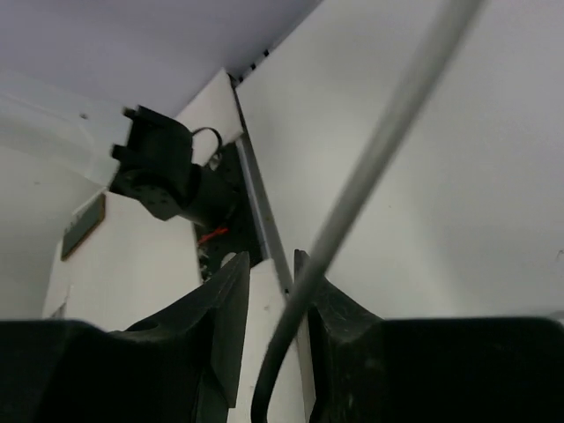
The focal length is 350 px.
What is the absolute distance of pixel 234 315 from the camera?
110 millimetres

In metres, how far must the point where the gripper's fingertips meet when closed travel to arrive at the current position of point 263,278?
0.199

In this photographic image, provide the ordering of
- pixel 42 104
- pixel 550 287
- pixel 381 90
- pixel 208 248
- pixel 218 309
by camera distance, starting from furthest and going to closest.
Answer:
pixel 208 248, pixel 381 90, pixel 42 104, pixel 550 287, pixel 218 309

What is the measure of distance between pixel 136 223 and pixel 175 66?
272mm

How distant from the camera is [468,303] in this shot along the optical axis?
0.727 ft

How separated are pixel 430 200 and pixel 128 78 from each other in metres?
0.525

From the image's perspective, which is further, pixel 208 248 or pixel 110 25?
pixel 110 25

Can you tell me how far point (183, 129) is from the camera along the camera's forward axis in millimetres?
343

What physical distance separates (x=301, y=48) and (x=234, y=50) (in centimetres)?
15.6

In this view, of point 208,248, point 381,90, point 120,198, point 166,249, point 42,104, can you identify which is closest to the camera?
point 42,104

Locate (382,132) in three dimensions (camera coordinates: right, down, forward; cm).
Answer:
(8.8, -7.2, 30.8)

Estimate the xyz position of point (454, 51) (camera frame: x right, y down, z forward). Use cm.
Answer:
(14.5, -13.8, 29.3)

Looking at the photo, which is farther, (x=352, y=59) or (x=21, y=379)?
(x=352, y=59)

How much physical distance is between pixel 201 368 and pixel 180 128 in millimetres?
306

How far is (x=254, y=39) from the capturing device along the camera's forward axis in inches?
22.24

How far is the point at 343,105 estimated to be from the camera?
1.213 ft

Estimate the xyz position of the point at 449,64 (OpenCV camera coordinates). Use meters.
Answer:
(0.141, -0.127, 0.293)

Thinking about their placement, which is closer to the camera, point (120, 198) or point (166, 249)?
point (166, 249)

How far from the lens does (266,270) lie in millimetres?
344

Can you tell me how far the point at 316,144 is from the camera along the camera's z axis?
1.226 ft

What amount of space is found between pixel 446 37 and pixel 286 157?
7.60 inches

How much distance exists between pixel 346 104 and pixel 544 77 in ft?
0.564

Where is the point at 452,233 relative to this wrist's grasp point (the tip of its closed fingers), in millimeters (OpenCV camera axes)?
(125, -6, 96)

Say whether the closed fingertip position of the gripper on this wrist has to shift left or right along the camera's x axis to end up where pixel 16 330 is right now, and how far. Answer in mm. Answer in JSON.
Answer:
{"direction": "left", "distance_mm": 21}

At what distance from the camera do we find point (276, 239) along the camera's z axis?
36.0 cm

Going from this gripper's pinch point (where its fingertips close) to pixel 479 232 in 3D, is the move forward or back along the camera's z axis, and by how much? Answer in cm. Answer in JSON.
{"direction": "forward", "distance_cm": 8.4}

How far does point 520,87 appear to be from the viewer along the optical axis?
25.1 centimetres
